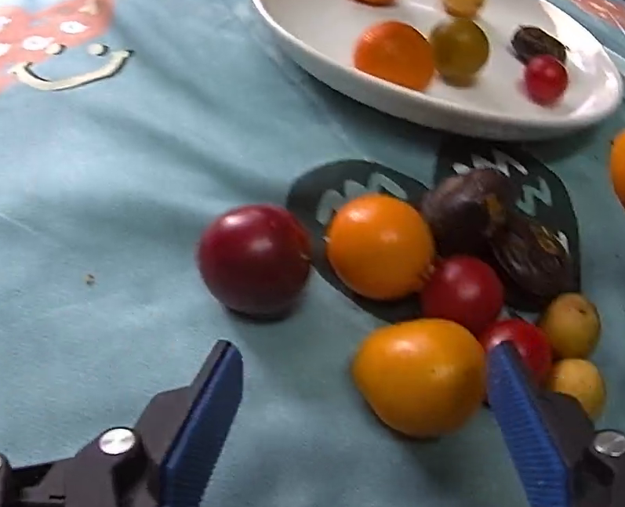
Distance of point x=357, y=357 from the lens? 150 mm.
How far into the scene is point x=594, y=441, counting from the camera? 71 mm.
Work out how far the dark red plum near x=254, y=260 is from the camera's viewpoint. 152 mm.
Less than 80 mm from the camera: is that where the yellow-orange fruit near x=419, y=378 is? No.
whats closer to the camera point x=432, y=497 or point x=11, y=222 Point x=432, y=497.
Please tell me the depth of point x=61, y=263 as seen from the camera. 174 mm.
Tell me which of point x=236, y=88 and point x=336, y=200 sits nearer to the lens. Point x=336, y=200.
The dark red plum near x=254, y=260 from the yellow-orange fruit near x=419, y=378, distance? 62 mm.
